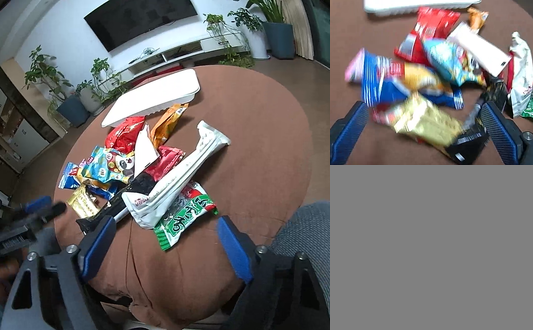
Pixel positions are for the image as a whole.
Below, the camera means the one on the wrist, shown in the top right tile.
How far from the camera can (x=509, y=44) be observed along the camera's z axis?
11.40 inches

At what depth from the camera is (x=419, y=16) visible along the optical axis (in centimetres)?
22.1

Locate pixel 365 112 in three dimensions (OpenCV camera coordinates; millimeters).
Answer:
(-46, 22, 103)

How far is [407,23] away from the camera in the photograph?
290 millimetres

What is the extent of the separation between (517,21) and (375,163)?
427 mm

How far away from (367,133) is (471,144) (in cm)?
12.2

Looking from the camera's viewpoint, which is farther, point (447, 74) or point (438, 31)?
point (438, 31)

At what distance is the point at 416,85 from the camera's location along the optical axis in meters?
0.179

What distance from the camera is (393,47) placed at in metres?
0.254

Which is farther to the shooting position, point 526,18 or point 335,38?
point 526,18

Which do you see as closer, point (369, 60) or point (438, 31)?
point (369, 60)

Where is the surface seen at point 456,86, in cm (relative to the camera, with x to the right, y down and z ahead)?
(3.3, 0.5, 21.0)

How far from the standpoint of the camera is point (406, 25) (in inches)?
11.28

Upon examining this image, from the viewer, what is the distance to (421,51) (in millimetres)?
208

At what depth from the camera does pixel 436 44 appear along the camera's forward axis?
19.1 centimetres

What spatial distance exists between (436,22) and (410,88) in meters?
0.106

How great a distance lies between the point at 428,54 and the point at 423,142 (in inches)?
4.27
